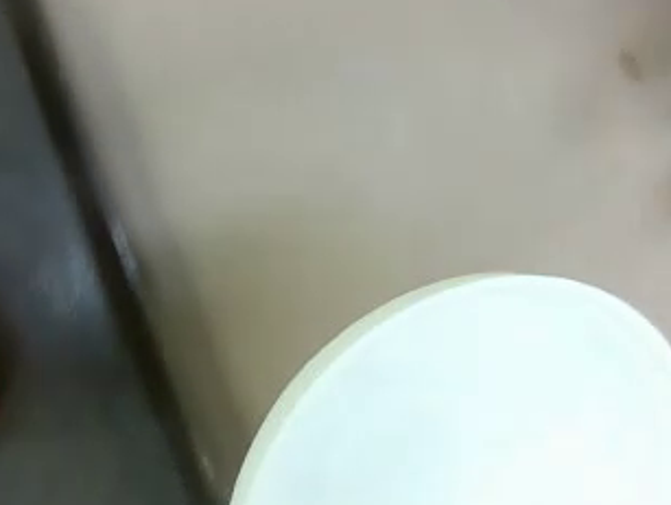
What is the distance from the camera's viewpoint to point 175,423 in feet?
1.074

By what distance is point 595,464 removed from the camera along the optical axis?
170mm

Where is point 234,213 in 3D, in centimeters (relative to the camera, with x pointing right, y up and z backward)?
(-4.1, 1.6, -32.4)

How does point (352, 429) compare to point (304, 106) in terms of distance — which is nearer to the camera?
point (352, 429)

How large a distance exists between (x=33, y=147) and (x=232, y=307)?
0.348 ft

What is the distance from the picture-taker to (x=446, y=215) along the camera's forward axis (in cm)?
34.9

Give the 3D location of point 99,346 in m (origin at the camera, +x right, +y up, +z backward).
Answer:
(-0.097, -0.039, -0.317)

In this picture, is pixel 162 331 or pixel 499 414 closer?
pixel 499 414

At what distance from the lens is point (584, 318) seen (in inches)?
6.33

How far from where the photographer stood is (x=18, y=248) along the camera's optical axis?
0.305m

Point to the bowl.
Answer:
[484, 464]

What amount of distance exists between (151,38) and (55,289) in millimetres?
111

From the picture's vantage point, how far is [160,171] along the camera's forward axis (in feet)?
1.028

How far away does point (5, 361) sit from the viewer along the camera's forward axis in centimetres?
30.9

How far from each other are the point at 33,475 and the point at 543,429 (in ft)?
0.782

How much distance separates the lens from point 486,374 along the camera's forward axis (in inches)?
6.36

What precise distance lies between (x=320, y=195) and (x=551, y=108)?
11.8 centimetres
